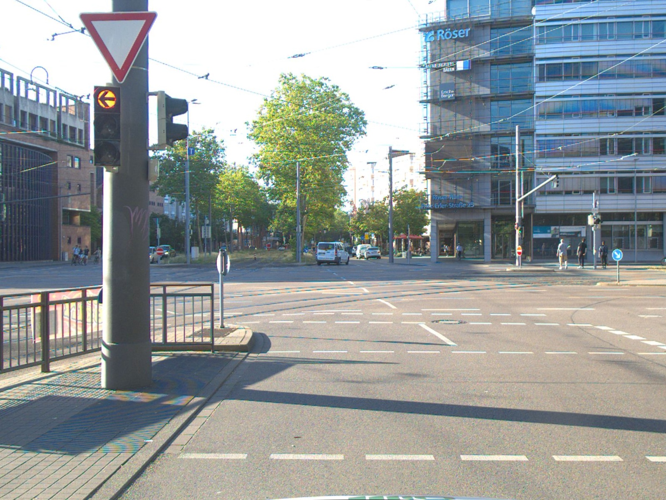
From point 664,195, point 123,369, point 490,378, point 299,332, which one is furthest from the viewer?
point 664,195

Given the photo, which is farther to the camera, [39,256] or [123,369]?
[39,256]

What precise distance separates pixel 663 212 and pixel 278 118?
36.6m

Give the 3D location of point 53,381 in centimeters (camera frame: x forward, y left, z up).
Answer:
(797, 324, -144)

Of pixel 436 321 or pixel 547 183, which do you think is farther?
pixel 547 183

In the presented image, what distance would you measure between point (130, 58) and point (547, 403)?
18.4ft

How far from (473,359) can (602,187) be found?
180 ft

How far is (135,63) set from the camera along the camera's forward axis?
24.2 feet

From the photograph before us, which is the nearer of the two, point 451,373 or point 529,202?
point 451,373

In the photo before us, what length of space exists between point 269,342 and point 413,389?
164 inches

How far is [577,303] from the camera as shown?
1808 cm

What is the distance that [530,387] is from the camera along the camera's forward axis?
7446mm

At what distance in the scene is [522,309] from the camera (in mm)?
16519

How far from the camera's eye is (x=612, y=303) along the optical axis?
18094 millimetres

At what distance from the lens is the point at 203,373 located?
8.40m

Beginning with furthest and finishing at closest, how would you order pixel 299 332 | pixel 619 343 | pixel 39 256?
pixel 39 256, pixel 299 332, pixel 619 343

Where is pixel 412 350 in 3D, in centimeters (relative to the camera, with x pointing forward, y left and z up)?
(1029, -122, -146)

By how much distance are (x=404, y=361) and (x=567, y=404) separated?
2.89m

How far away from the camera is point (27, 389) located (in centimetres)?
753

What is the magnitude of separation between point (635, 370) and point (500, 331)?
3.99m

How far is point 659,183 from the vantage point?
190ft

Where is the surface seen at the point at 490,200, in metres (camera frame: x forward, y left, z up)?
(62.16, -14.69, 4.40)

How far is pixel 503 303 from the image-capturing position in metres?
18.2
